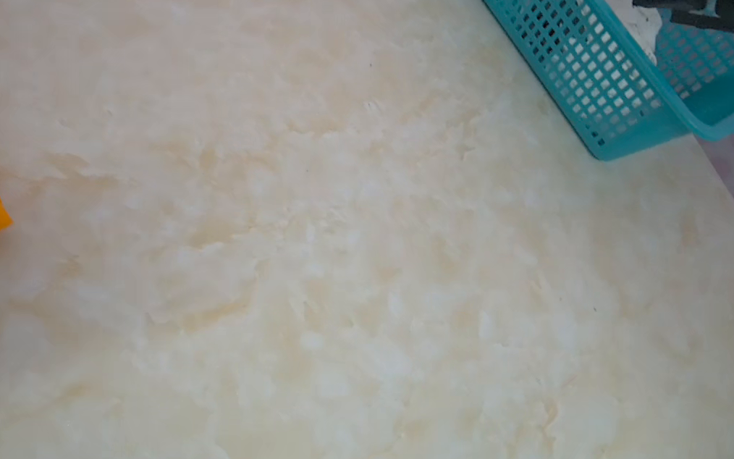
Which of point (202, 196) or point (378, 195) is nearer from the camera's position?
point (202, 196)

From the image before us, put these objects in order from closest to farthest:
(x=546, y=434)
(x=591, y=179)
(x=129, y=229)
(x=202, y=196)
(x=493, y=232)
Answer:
(x=129, y=229) < (x=202, y=196) < (x=546, y=434) < (x=493, y=232) < (x=591, y=179)

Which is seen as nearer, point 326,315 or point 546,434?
point 326,315

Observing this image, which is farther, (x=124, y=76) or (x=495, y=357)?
(x=495, y=357)

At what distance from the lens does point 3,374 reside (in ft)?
0.803

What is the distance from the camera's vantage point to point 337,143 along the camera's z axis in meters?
0.422

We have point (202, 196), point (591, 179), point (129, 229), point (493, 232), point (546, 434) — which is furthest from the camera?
point (591, 179)

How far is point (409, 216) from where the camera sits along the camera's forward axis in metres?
0.425

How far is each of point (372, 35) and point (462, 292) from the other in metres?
0.255

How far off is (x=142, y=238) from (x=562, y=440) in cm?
35.2

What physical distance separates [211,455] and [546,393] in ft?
0.900

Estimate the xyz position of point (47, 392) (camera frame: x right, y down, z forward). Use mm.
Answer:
(-184, 87, 251)

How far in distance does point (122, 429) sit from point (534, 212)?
40.1 centimetres

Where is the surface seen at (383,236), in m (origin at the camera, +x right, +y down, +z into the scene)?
(0.009, 0.006, 0.405)

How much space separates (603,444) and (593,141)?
29.3 cm

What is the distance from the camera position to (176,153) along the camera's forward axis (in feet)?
1.143

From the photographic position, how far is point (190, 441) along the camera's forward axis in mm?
277

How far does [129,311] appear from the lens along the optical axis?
290mm

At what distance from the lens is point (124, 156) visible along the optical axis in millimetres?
329

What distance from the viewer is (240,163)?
14.59 inches

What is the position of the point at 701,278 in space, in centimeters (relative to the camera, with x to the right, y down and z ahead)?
(34.8, 5.1, 57.5)

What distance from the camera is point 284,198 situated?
0.376 metres

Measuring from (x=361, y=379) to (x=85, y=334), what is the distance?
0.186 m
